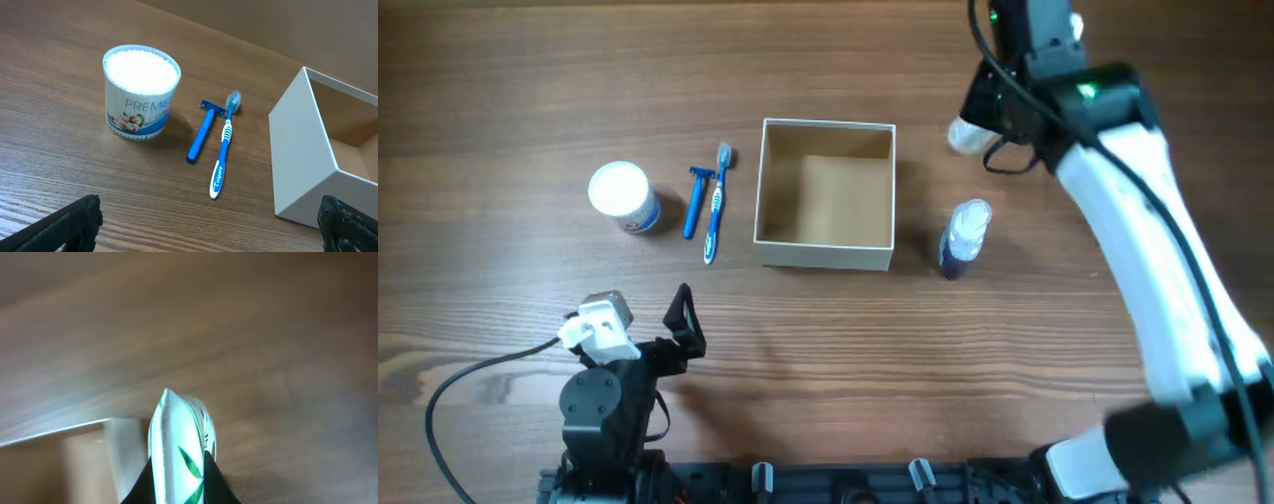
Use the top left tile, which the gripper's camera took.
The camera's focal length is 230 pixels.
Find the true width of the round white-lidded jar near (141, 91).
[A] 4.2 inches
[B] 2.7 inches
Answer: [B] 2.7 inches
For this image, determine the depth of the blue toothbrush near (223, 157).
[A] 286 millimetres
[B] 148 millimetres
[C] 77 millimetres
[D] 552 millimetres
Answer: [A] 286 millimetres
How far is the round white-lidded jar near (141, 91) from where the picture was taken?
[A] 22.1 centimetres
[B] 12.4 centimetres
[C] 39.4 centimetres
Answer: [A] 22.1 centimetres
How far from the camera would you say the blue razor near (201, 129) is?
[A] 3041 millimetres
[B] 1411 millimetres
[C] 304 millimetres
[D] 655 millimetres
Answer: [C] 304 millimetres
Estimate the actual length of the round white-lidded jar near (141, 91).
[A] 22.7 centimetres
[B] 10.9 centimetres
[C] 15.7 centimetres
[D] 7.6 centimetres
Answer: [B] 10.9 centimetres
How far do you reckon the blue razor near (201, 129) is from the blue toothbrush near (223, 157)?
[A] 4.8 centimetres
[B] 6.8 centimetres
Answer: [A] 4.8 centimetres
